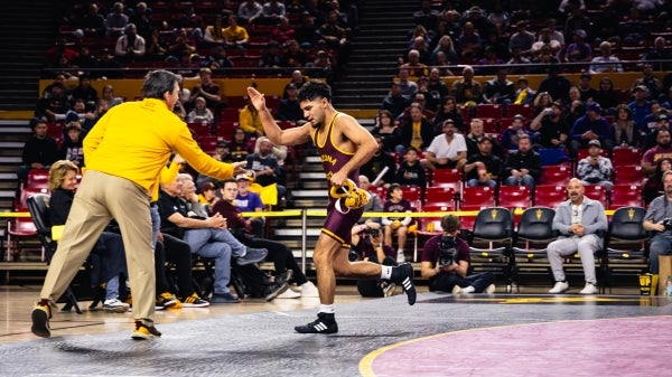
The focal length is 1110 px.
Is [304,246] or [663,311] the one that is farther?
[304,246]

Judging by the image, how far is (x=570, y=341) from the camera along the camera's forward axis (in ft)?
24.0

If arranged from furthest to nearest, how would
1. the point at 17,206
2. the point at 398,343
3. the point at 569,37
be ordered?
the point at 569,37
the point at 17,206
the point at 398,343

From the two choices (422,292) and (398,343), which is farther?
(422,292)

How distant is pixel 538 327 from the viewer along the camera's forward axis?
8.36 metres

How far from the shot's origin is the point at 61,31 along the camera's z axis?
24.5 m

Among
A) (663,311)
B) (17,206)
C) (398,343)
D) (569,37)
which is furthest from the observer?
(569,37)

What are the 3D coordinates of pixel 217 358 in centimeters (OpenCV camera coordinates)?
(-69, 100, 648)

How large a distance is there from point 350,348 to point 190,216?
5873mm

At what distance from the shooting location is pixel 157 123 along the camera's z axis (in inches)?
307

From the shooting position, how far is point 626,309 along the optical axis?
33.7 ft

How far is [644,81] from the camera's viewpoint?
18.7 meters

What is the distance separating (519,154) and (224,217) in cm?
530

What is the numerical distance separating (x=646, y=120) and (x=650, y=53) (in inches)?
116

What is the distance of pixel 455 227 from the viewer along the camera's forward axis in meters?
13.5

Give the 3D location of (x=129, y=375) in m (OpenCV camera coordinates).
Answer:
(-1.08, 0.98, 5.80)

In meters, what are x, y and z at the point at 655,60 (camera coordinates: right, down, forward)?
(5.37, -2.14, 18.56)

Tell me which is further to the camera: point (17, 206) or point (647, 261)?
point (17, 206)

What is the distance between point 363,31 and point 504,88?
15.6 feet

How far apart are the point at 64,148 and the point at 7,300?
5987 mm

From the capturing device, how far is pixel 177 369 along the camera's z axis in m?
5.99

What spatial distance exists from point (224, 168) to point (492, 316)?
2.89 meters

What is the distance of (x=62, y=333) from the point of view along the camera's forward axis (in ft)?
27.3
